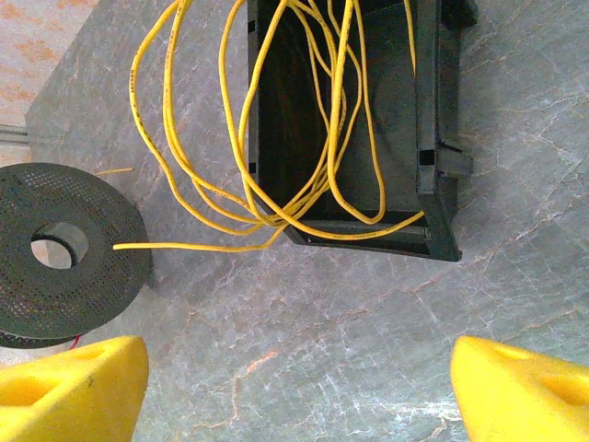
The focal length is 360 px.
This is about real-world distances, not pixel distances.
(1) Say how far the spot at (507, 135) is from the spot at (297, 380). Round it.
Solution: 26cm.
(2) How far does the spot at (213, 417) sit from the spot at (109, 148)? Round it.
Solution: 39cm.
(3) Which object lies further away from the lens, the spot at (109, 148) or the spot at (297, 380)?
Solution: The spot at (109, 148).
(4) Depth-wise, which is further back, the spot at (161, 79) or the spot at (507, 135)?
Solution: The spot at (161, 79).
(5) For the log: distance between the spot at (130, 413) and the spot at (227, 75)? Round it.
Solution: 33cm.
